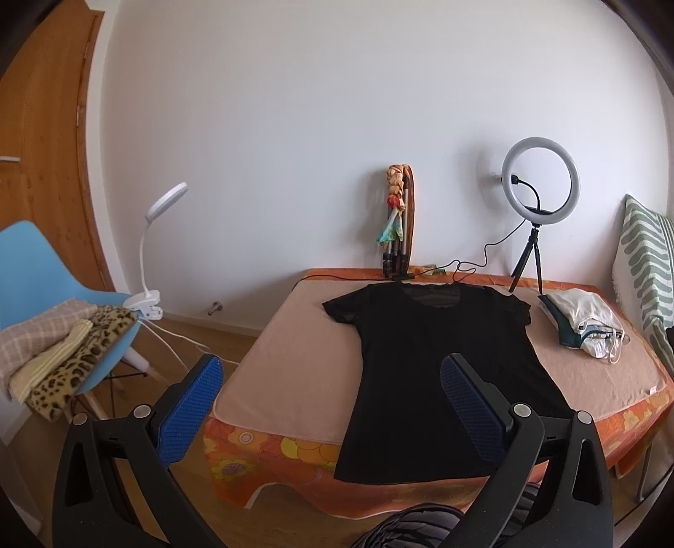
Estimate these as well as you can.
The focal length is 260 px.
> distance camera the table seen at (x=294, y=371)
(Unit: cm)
Around 45.4 cm
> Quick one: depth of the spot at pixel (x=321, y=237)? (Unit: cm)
Around 85.2 cm
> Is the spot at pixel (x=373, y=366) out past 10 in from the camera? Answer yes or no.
Yes
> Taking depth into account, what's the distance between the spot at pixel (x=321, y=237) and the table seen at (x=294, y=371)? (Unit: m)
Around 0.506 m
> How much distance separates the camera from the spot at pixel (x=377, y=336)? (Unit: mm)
Around 518 mm
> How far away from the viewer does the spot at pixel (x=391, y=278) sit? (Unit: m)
Around 0.769 m
